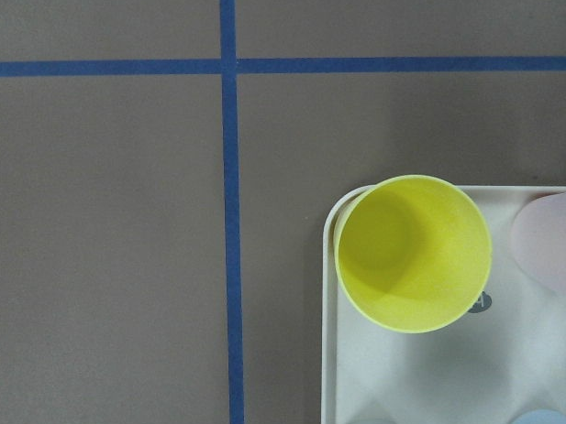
Operator: Estimate depth: the spot at (26, 33). Roughly is fine.
Robot: ~0.28 metres
Operator: Judge whether the spot at (137, 363) lies more than 0.2 metres away from the camera.
Robot: yes
Operator: How far back from the lens is the spot at (127, 387)? Roughly is fine.
Robot: ~0.29 metres
Operator: Camera-to-spot at (100, 43) range? Roughly is fine.
Robot: ~0.28 metres
Operator: How far into the scene is the spot at (387, 364), counting from the camera? Roughly is fine.
Robot: ~0.29 metres
Operator: does the camera sit more than 0.4 metres from the spot at (347, 44)
Robot: no
Operator: How far off is the spot at (5, 270) from the spot at (127, 387)? Roughly is fine.
Robot: ~0.11 metres
Operator: From the viewpoint of this shot, is the spot at (5, 270) under 0.1 metres away?
Robot: no
